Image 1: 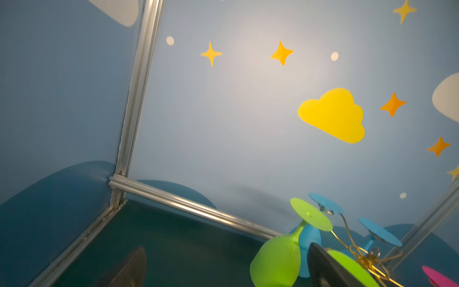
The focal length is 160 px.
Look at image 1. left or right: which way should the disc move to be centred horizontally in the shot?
Left
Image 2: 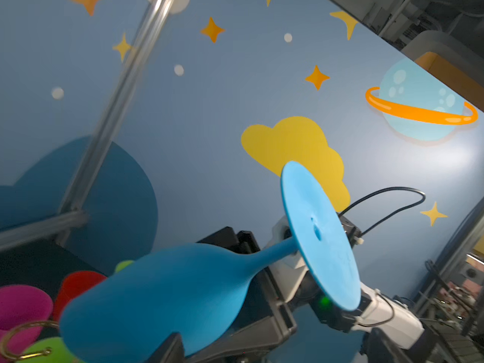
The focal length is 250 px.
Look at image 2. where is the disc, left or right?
Right
